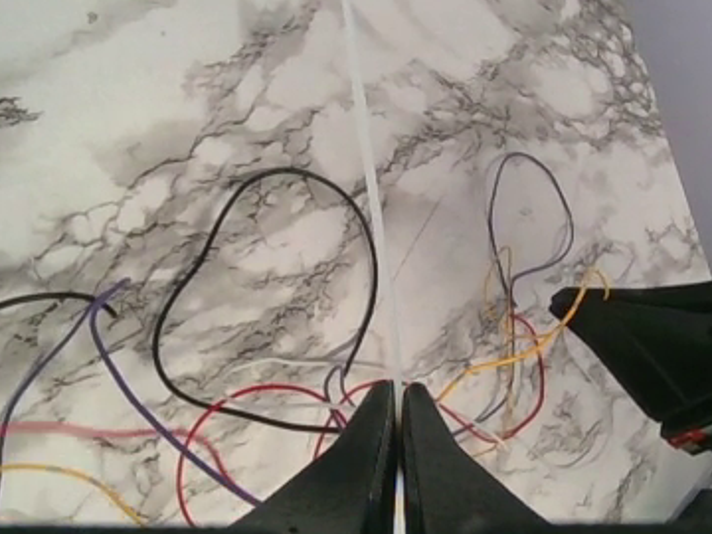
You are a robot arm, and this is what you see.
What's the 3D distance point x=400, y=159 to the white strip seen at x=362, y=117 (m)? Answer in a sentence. I'd say 0.034 meters.
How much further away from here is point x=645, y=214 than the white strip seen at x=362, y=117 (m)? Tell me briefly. Looks like 0.199 meters.
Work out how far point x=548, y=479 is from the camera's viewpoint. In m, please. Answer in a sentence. It's 0.496 meters away.
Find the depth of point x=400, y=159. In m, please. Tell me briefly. Roughly 0.464 meters.
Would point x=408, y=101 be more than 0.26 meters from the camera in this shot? Yes.
